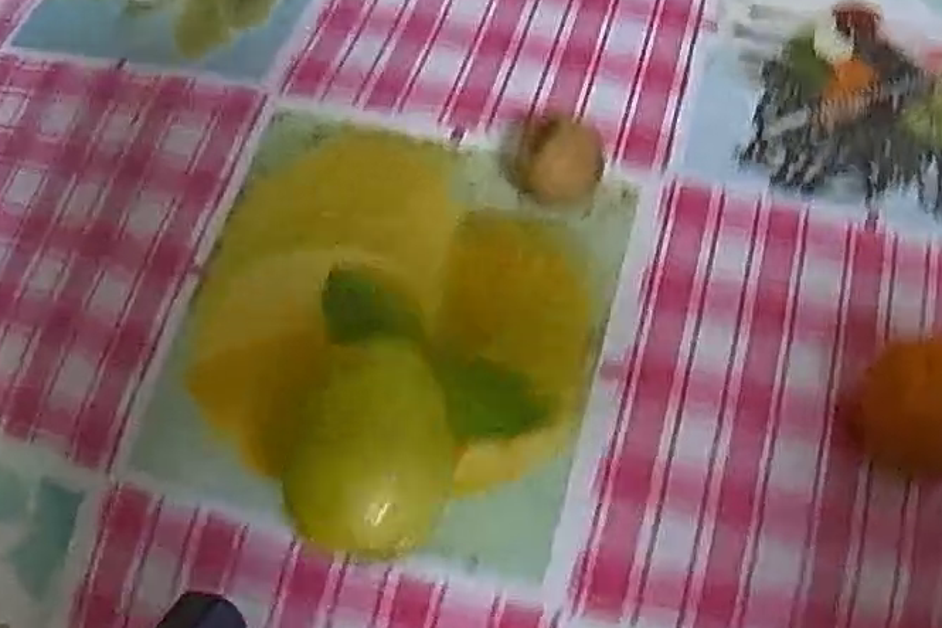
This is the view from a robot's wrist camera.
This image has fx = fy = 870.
**Question:** Which direction, right or left, is a sideways-moving arm going if it passes over the green fruit at <371, 450> before the orange at <929, 399>?
A) right
B) left
**Answer:** A) right

**Question:** If the green fruit at <371, 450> were pushed straight toward the orange at <929, 399>, which way would it move from the camera's view, right or left?
A) left
B) right
**Answer:** B) right

